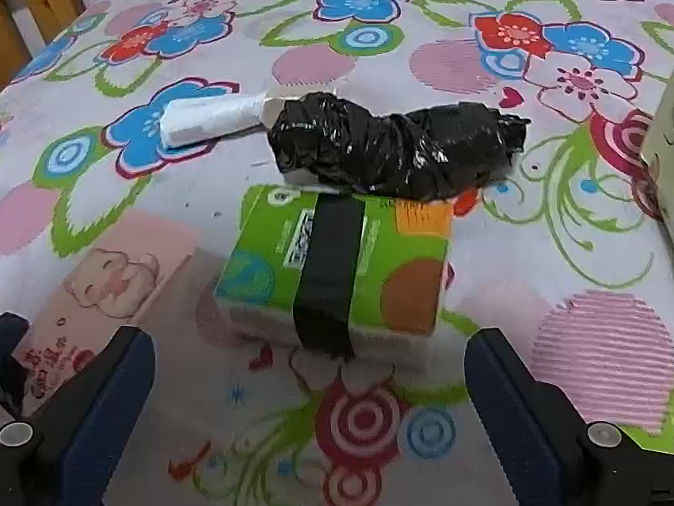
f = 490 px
To get to the green tissue pack @ (344,274) in this view, which way must the white roll @ (205,119) slide, left or right?
[1] left [2] right
-> [2] right
Would carrying the green tissue pack @ (344,274) to the white roll @ (205,119) move it farther from the camera or closer to the camera?
[1] closer [2] farther
-> [2] farther
Is the width of the green tissue pack @ (344,274) greater than 20 centimetres?
[1] Yes [2] No
-> [2] No
The green tissue pack @ (344,274) stays where it is. Does the white roll @ (205,119) need to move up or down in the image to get there?
[1] up [2] down
-> [2] down
